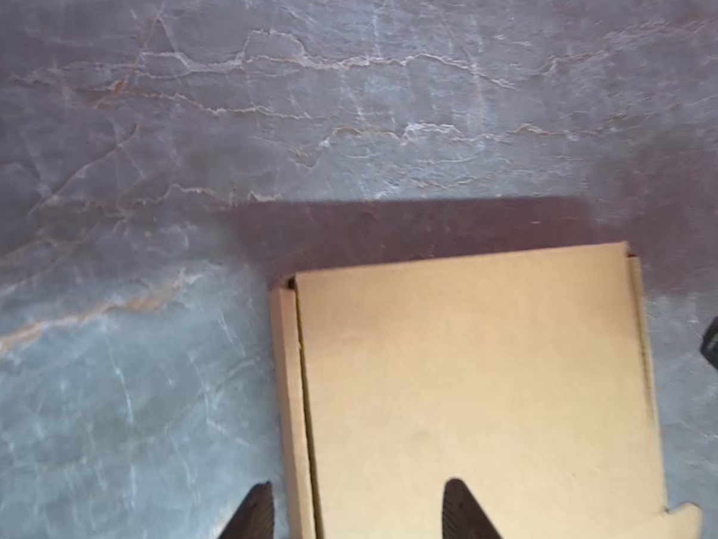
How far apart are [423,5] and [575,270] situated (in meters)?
0.169

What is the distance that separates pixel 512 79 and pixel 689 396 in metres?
0.255

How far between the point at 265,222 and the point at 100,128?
0.079m

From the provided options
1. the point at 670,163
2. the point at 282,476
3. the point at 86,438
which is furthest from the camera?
the point at 670,163

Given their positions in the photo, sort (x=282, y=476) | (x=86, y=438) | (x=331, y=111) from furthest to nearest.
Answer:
(x=331, y=111), (x=282, y=476), (x=86, y=438)

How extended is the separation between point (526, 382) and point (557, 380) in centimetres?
2.0

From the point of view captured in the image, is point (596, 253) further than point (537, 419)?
Yes

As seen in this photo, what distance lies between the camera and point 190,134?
18.7 centimetres

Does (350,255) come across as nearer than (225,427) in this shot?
No

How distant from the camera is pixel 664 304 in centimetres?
29.9

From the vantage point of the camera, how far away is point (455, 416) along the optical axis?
176mm

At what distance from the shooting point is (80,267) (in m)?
0.166

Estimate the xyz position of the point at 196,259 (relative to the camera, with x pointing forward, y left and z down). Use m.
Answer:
(0.183, 0.074, -0.004)

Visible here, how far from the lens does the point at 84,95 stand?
0.567ft

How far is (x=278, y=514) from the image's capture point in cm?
18.6

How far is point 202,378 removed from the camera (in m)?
0.180

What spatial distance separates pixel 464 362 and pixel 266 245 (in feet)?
0.348

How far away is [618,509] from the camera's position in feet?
0.674

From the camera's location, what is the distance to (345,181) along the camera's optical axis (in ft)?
0.700

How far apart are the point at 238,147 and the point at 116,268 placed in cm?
7.5

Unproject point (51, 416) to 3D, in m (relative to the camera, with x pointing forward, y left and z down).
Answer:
(0.158, 0.122, 0.054)

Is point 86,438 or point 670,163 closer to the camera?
point 86,438

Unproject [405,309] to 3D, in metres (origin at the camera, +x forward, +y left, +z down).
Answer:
(0.173, -0.020, 0.016)
